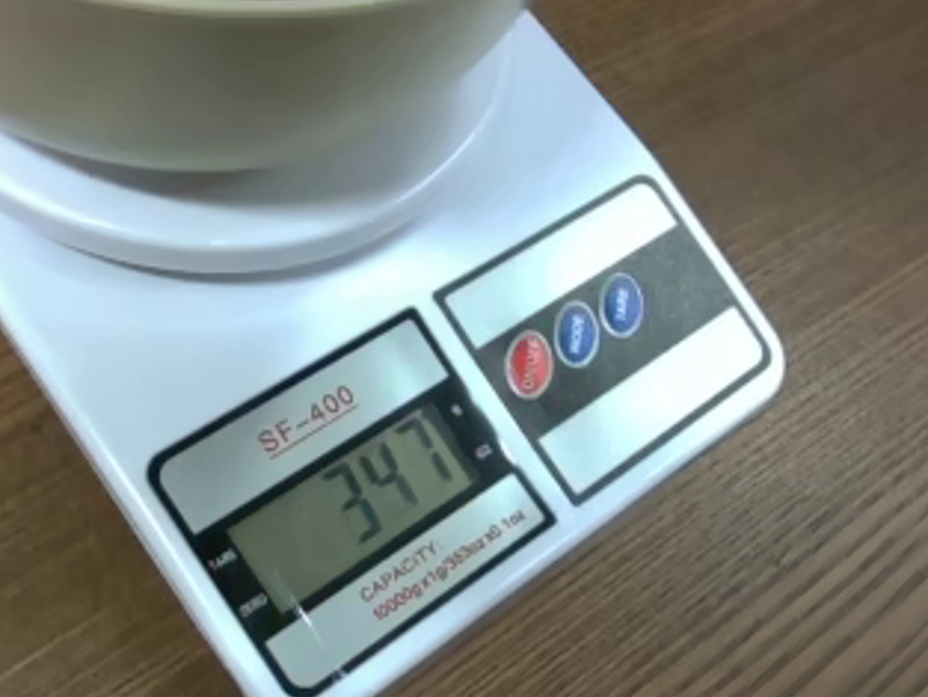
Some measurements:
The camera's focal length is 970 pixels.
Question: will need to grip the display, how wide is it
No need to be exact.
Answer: 2 centimetres or so.

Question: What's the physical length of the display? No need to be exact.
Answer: Maybe 5 centimetres.

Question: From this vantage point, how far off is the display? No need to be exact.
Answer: Roughly 20 centimetres.

